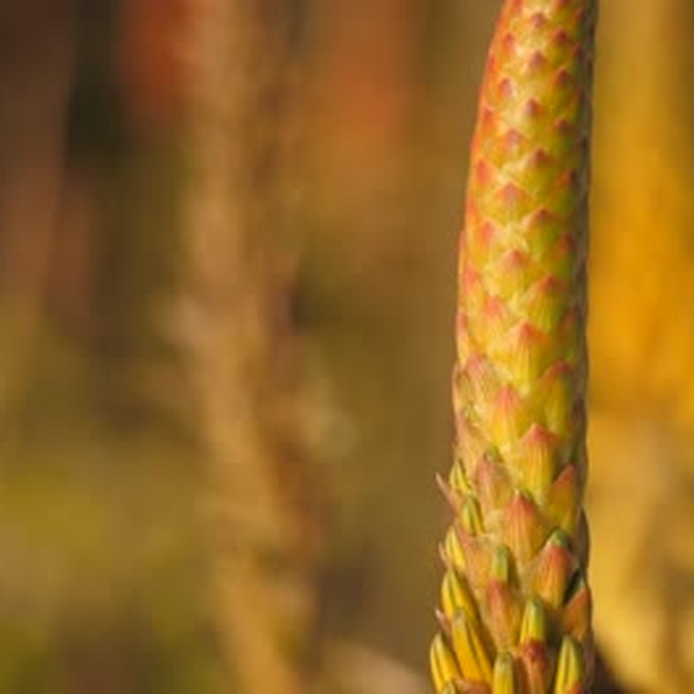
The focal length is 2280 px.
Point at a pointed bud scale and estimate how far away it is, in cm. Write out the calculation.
Pixel: (553, 571)
Endpoints: (548, 603), (561, 532)
Size in pixels = √((561 - 548)² + (603 - 532)²) = 72 px
True size ≈ 1.4 cm
Depth = focal length · true size / size in pixels = 2280 · 1.4 / 72 = 44.3 cm
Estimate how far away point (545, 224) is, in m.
0.429
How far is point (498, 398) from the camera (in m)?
0.442
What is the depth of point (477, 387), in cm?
44.5
